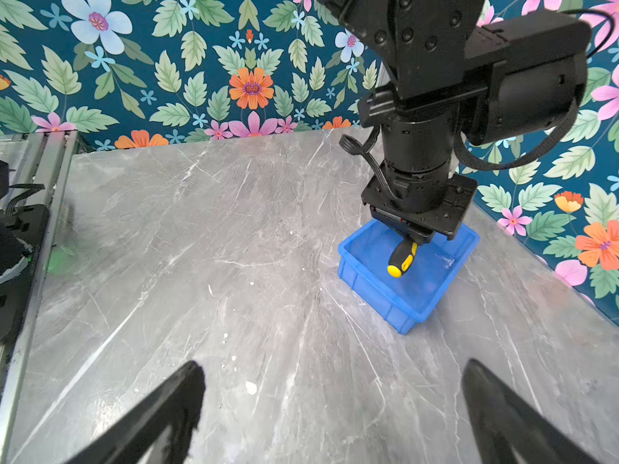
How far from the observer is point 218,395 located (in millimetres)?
279

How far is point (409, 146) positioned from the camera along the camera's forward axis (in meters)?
0.18

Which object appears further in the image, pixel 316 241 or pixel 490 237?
pixel 490 237

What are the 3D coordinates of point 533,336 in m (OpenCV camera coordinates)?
(0.318, 0.139, 0.353)

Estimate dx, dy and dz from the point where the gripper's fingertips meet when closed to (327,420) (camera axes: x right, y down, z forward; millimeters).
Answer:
(13, 132, 175)

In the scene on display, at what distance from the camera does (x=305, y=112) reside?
27.35 inches

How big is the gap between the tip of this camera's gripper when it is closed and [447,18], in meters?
0.15

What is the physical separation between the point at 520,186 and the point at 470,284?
228 mm

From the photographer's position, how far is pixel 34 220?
0.39m

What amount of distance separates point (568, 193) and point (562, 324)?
20.7 centimetres

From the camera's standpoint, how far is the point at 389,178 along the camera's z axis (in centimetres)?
22.4

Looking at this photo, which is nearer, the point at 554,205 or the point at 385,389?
the point at 385,389

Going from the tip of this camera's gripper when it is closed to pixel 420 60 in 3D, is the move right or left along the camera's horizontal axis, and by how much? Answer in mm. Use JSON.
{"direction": "right", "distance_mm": 50}

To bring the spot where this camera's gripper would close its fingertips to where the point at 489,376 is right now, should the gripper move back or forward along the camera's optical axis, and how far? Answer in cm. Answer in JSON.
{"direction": "back", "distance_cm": 1.8}

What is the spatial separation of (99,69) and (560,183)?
0.85 meters

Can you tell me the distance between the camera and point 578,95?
0.471ft

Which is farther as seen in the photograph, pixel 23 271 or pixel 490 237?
pixel 490 237

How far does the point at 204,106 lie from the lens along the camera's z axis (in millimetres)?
602

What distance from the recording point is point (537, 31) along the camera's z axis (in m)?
0.13

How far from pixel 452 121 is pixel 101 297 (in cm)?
41.4

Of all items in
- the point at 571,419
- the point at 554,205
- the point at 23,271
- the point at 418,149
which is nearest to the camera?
the point at 418,149

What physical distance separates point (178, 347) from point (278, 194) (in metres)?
0.29

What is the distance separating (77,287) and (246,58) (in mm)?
497

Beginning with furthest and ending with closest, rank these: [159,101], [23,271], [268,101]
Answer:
1. [268,101]
2. [159,101]
3. [23,271]

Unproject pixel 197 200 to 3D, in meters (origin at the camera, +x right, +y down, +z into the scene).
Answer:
(-0.193, -0.052, 0.471)

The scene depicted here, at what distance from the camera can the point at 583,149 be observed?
38.1cm

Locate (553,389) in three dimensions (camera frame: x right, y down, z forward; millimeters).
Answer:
(302, 183, 307)
